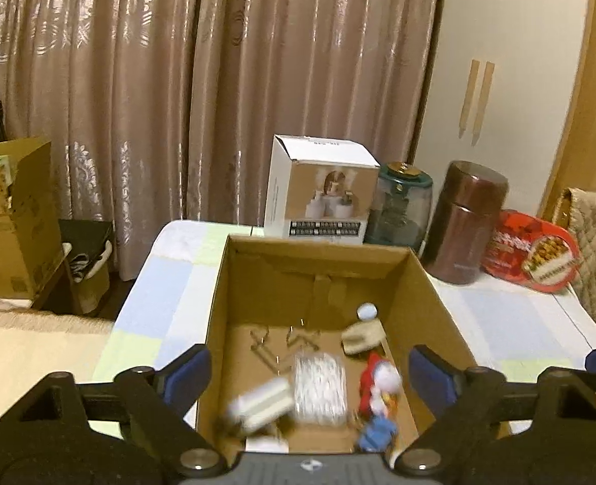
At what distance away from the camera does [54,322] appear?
759 mm

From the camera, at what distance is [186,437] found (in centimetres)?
6.5

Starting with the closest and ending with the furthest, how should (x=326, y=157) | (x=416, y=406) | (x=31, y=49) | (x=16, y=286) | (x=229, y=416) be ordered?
(x=229, y=416)
(x=416, y=406)
(x=326, y=157)
(x=16, y=286)
(x=31, y=49)

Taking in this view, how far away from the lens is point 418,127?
141.2 centimetres

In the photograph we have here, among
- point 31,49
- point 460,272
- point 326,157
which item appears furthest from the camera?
point 31,49

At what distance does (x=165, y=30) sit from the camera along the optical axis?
1.212 metres

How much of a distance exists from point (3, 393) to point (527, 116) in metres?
1.310

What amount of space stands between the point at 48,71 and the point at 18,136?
0.351 meters

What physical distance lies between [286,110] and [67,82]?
92.2 centimetres

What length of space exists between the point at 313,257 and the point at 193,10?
3.917 ft

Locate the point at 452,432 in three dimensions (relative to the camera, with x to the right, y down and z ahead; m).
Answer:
(0.031, 0.038, 0.064)

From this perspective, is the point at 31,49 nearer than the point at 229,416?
No

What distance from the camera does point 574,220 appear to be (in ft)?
2.116

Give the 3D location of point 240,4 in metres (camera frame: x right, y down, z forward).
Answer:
(-0.215, -0.861, 1.165)

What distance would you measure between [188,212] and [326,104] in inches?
27.53

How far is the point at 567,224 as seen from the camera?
66.2 cm

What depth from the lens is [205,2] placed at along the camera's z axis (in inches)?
43.77

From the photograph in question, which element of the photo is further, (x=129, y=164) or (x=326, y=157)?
(x=129, y=164)

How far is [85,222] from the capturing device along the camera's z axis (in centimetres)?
147.0

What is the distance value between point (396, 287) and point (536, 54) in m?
0.709

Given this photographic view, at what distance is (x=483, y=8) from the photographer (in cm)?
88.8

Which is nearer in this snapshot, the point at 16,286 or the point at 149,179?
the point at 16,286

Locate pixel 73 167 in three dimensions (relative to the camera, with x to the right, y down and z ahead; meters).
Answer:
(-0.976, -0.331, 1.416)
